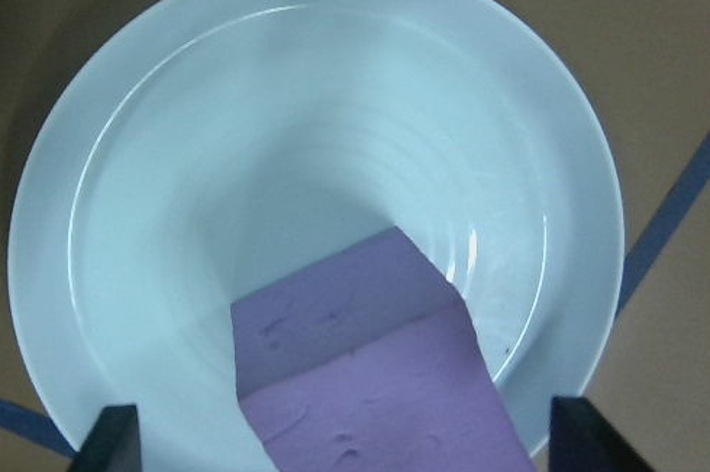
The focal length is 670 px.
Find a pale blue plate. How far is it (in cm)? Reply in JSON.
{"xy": [316, 233], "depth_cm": 21.1}
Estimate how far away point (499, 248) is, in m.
0.218
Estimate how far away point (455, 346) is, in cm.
15.8
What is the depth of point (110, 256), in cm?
20.6
